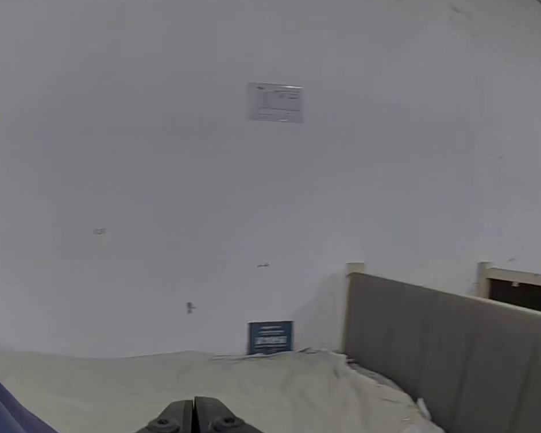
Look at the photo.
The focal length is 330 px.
Pixel x=166, y=327 is how far from the camera?
about 1.10 metres
Check whether the distance from the camera to pixel x=401, y=262 exceeds 1 metre.
yep
Depth estimate for pixel x=312, y=326, please.
about 1.24 metres
From where this photo was taken, how far away is pixel x=332, y=11?
about 1.38 metres
Of pixel x=77, y=313 and pixel x=341, y=338, which lies nearer to the camera?
pixel x=77, y=313
Estimate how far from the lens pixel x=232, y=215 is.
about 1.20 metres
dist pixel x=77, y=313 to pixel x=312, y=326?
about 0.91 metres
How far would I have to move to get from pixel x=341, y=338 to pixel x=166, y=327 in a straight line?
about 0.70 metres
